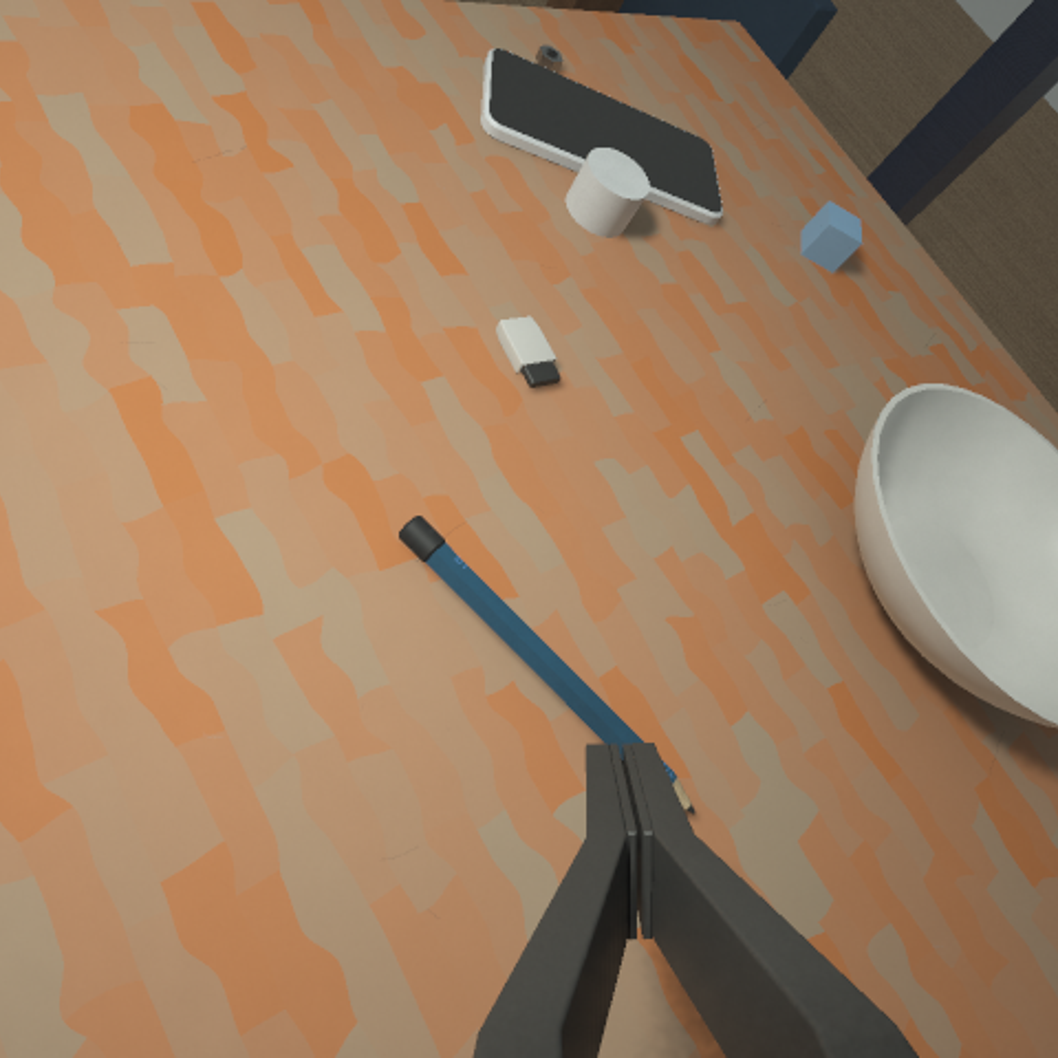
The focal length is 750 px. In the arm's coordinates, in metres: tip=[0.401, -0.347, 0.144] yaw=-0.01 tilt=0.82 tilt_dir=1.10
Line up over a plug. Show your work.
Plug: pixel (527, 351)
Where the gripper would land if it went straight down: (482, 831)
Gap right in the image ≈ 0.016 m
Gap up in the image ≈ 0.182 m
Image right, in the arm's axes = (cos(yaw), sin(yaw)) = (cos(-0.01), sin(-0.01)) = (1.000, -0.010)
Image up, in the arm's axes = (-sin(yaw), cos(yaw)) = (0.010, 1.000)
Move = gap right × image right + gap up × image up = 0.016 × (1.000, -0.010) + 0.182 × (0.010, 1.000) = (0.018, 0.182) m
Target = tip + move = (0.401, -0.347) + (0.018, 0.182) = (0.419, -0.165) m
Length of the move = √(0.018² + 0.182²) = 0.183 m
Already lined up (within 0.02 m)? 0.183 ≥ 0.02, so no
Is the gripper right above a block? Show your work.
Block: pixel (832, 236)
Where the gripper would land if it went straight down: (482, 831)
Gap right in the image ≈ 0.205 m
Gap up in the image ≈ 0.320 m
Image right, in the arm's axes = (cos(yaw), sin(yaw)) = (cos(-0.01), sin(-0.01)) = (1.000, -0.010)
Image up, in the arm's axes = (-sin(yaw), cos(yaw)) = (0.010, 1.000)
Move = gap right × image right + gap up × image up = 0.205 × (1.000, -0.010) + 0.320 × (0.010, 1.000) = (0.208, 0.318) m
Target = tip + move = (0.401, -0.347) + (0.208, 0.318) = (0.609, -0.029) m
Length of the move = √(0.208² + 0.318²) = 0.380 m
Lined up (within 0.02 m)? 0.380 ≥ 0.02, so no
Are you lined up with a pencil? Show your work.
Pencil: pixel (521, 640)
Where the gripper would land if it went straight down: (482, 831)
Gap right in the image ≈ 0.009 m
Gap up in the image ≈ 0.057 m
Image right, in the arm's axes = (cos(yaw), sin(yaw)) = (cos(-0.01), sin(-0.01)) = (1.000, -0.010)
Image up, in the arm's axes = (-sin(yaw), cos(yaw)) = (0.010, 1.000)
Move = gap right × image right + gap up × image up = 0.009 × (1.000, -0.010) + 0.057 × (0.010, 1.000) = (0.010, 0.057) m
Target = tip + move = (0.401, -0.347) + (0.010, 0.057) = (0.411, -0.290) m
Length of the move = √(0.010² + 0.057²) = 0.058 m
Lined up (within 0.02 m)? 0.058 ≥ 0.02, so no
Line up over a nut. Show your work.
Nut: pixel (549, 58)
Where the gripper would land if it went straight down: (482, 831)
Gap right in the image ≈ 0.035 m
Gap up in the image ≈ 0.398 m
Image right, in the arm's axes = (cos(yaw), sin(yaw)) = (cos(-0.01), sin(-0.01)) = (1.000, -0.010)
Image up, in the arm's axes = (-sin(yaw), cos(yaw)) = (0.010, 1.000)
Move = gap right × image right + gap up × image up = 0.035 × (1.000, -0.010) + 0.398 × (0.010, 1.000) = (0.039, 0.398) m
Target = tip + move = (0.401, -0.347) + (0.039, 0.398) = (0.440, 0.051) m
Length of the move = √(0.039² + 0.398²) = 0.400 m
Already lined up (within 0.02 m)? 0.400 ≥ 0.02, so no
